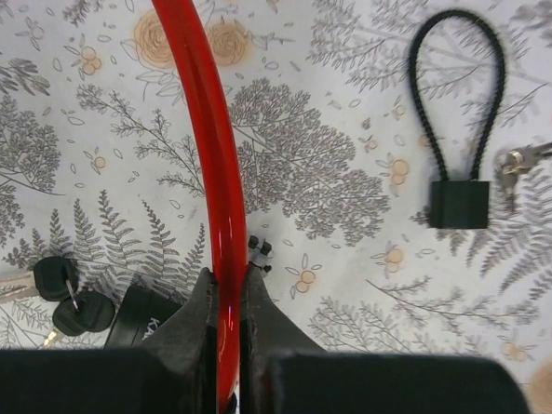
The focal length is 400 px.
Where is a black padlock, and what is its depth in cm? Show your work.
Pixel: (457, 197)
Edge pixels: (458, 180), (458, 228)
Size in the image = 228 - 180 = 48 px
Real size ≈ 3.0 cm
Depth = focal length × real size / size in the image = 400 × 3.0 / 48 = 25.0 cm
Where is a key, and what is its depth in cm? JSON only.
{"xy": [49, 281], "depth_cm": 27.4}
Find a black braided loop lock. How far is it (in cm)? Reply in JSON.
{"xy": [441, 163], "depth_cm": 25.8}
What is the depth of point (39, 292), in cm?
27.7
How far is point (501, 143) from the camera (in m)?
0.265
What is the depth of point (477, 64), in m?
0.259
